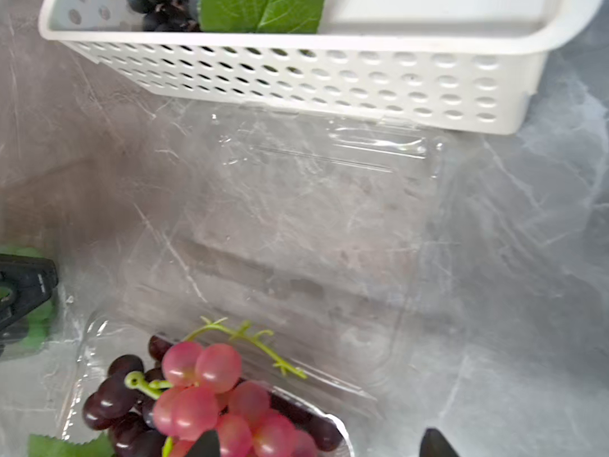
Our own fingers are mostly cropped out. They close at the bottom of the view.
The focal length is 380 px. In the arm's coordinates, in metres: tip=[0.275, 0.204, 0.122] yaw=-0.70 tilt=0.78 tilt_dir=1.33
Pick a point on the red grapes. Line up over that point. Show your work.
Red grapes: at (259, 449)
Where the gripper would land: (408, 387)
Error right in the image ≈ -0.052 m
Error up in the image ≈ -0.019 m
Image right, in the arm's axes = (cos(yaw), sin(yaw)) = (cos(-0.70), sin(-0.70)) = (0.765, -0.644)
Image up, in the arm's axes = (-sin(yaw), cos(yaw)) = (0.644, 0.765)
Move = error right × image right + error up × image up = -0.052 × (0.765, -0.644) + (-0.019) × (0.644, 0.765) = (-0.052, 0.019) m
Target = tip + move = (0.275, 0.204) + (-0.052, 0.019) = (0.223, 0.223) m
Distance to move = √((-0.052)² + 0.019²) = 0.055 m
Lined up before moving (within 0.02 m)? 0.055 ≥ 0.02, so no
